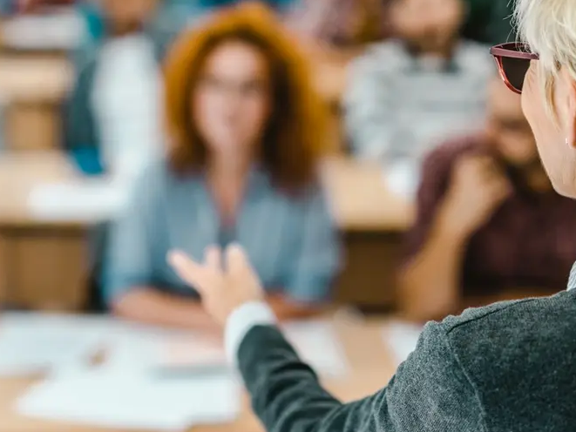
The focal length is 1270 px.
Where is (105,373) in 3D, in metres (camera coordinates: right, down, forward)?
(-0.32, 0.28, 2.21)

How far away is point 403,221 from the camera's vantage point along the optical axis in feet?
11.1

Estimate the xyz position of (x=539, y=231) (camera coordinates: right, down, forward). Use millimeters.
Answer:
(540, 33, 2783)

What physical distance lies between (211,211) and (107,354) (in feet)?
1.52

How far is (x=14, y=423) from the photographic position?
2.01 m

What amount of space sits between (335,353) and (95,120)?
192cm

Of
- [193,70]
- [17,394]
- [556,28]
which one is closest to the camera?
[556,28]

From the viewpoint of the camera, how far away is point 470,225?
276 cm

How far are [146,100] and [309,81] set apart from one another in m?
1.43

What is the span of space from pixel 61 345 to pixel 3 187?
4.30 ft

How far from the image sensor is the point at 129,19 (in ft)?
14.0

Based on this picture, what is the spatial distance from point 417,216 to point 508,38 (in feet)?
5.83

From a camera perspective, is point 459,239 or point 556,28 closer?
point 556,28

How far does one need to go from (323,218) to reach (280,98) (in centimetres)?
27

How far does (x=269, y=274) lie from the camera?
2.68m

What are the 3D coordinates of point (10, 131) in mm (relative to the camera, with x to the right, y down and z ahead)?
(-1106, -337, 4995)

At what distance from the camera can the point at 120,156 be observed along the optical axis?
155 inches

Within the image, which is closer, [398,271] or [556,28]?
[556,28]

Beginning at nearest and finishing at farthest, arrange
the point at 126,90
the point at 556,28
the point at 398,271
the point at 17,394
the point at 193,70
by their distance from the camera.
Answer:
the point at 556,28 < the point at 17,394 < the point at 193,70 < the point at 398,271 < the point at 126,90

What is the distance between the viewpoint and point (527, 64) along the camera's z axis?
100 cm

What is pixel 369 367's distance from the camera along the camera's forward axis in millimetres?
2309

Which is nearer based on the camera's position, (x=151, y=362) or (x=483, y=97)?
(x=151, y=362)

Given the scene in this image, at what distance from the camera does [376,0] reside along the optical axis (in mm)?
5619
